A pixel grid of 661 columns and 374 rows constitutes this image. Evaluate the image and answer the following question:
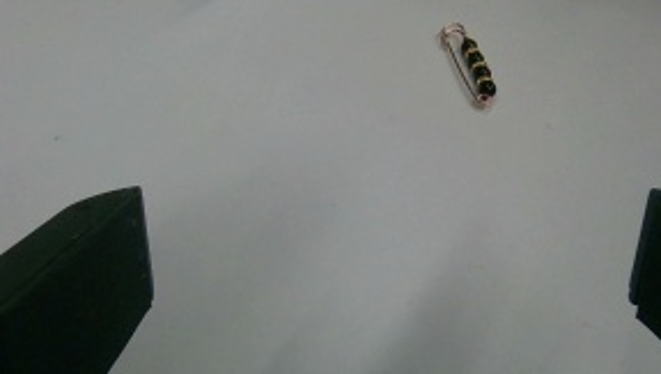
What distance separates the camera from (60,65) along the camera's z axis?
202 millimetres

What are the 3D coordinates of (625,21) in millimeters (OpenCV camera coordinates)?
(168, -94, 274)

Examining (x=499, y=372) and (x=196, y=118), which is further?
(x=196, y=118)

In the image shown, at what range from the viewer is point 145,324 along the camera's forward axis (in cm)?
14.2

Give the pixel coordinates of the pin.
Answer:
(469, 65)

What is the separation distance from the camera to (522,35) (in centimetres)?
25.3

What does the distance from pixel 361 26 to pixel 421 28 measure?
0.031 metres

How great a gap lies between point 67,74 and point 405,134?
5.38 inches

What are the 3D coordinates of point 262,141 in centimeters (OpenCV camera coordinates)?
(-2.5, -1.8, 18.9)

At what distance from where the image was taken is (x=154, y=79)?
0.203 metres

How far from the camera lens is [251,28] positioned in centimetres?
23.0

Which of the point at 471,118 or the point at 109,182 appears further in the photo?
the point at 471,118

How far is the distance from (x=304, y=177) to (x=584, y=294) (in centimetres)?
10.4

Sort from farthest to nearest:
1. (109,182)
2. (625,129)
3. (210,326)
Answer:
(625,129) > (109,182) > (210,326)

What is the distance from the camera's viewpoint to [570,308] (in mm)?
161

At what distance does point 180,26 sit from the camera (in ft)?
0.739

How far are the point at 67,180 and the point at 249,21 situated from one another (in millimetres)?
111

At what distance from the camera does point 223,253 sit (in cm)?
16.0
